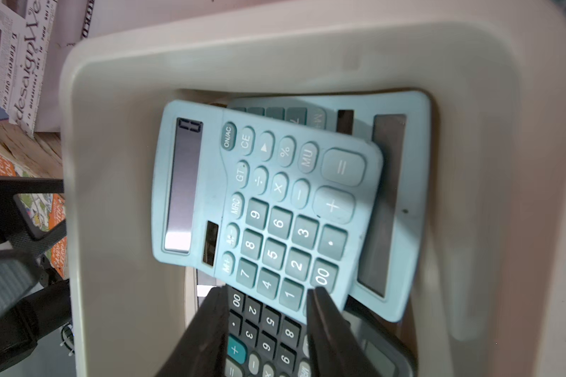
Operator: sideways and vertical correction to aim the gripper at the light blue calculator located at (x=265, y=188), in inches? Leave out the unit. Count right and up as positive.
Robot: -0.2, 0.2
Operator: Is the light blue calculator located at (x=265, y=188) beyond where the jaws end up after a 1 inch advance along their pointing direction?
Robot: Yes
